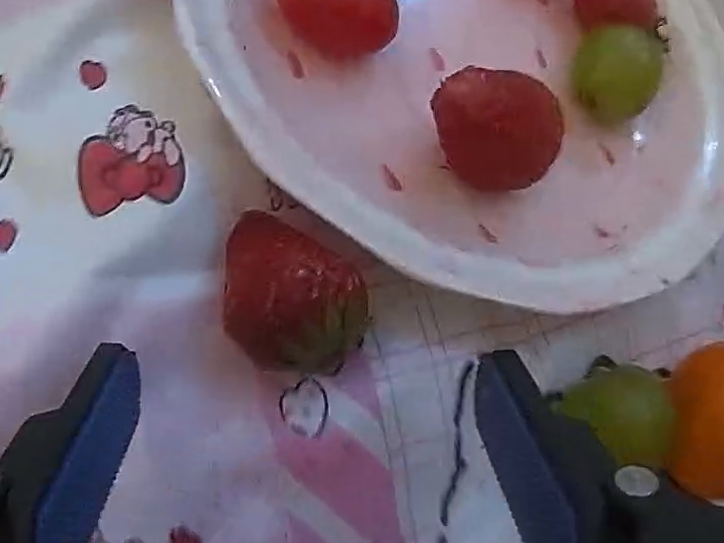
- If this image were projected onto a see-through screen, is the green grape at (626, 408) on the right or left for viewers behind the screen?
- Left
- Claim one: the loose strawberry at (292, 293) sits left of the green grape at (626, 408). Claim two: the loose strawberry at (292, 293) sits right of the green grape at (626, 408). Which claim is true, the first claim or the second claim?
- The first claim
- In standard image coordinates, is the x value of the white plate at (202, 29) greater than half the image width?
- No
